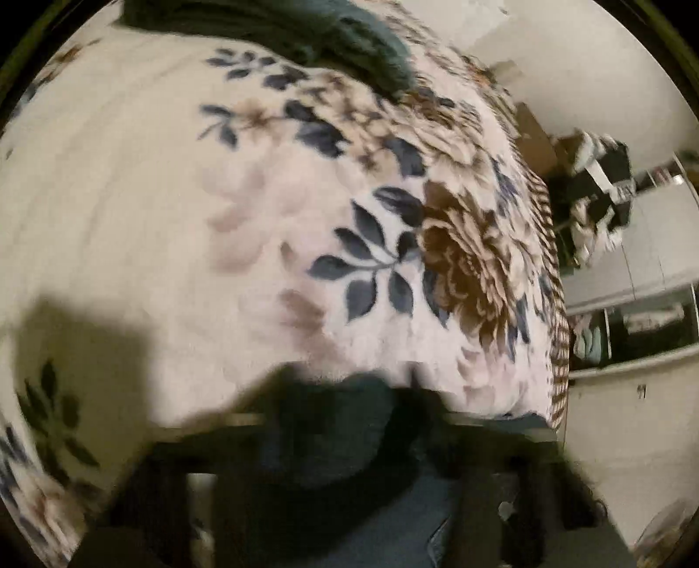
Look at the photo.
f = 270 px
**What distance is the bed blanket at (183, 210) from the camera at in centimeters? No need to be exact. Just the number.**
10

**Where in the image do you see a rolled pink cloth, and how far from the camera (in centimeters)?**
no rolled pink cloth visible

